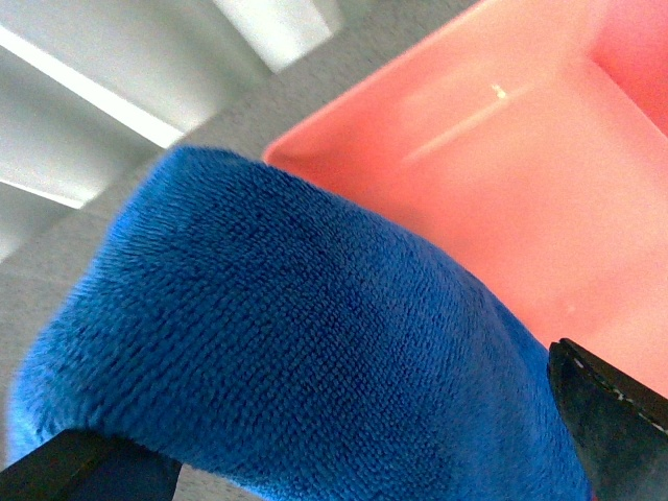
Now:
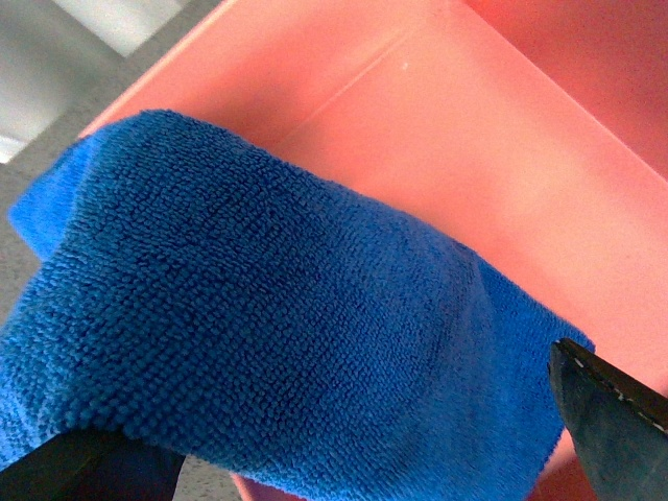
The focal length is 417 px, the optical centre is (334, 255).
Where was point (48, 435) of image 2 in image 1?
on the gripper
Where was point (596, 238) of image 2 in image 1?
out of view
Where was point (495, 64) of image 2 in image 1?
[614, 121]
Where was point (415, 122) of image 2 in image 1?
[530, 163]
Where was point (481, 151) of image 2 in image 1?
[589, 198]
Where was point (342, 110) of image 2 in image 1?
[464, 143]
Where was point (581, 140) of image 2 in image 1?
out of view
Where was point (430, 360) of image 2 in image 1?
moved
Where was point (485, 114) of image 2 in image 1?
[598, 165]
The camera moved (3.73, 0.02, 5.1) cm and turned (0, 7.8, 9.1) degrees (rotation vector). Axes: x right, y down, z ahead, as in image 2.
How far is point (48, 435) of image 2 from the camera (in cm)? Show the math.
In image 1: it moves with the camera, so can't triangulate
Estimated depth ≈ 6.9 cm
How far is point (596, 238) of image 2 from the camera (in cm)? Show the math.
In image 1: out of view, so can't triangulate
Estimated depth ≈ 23.0 cm
